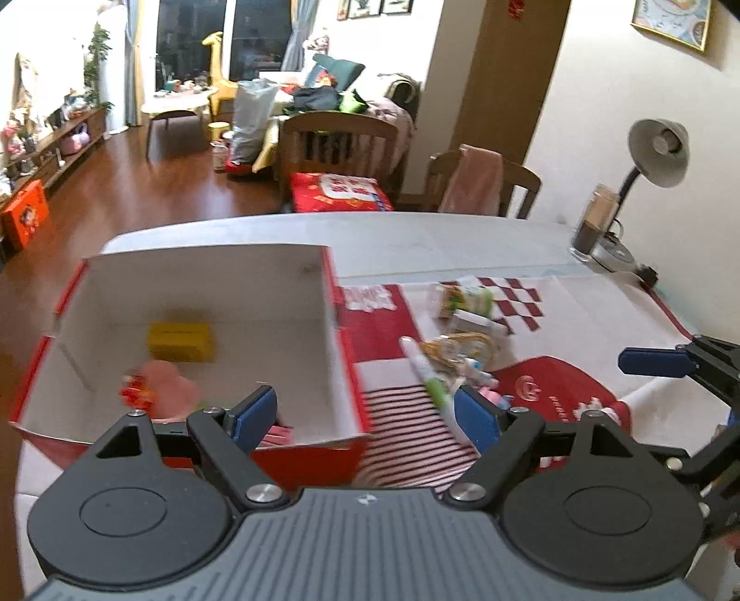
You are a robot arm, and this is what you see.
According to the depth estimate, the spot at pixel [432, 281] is 52.0 cm from the camera.
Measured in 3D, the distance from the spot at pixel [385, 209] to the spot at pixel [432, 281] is 68.7 cm.
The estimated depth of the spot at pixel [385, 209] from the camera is 114.0 cm.
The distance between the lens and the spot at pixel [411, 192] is 234.8 cm.
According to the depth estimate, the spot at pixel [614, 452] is 7.1 cm from the camera.
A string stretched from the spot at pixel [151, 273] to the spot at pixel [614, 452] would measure 40.3 cm.
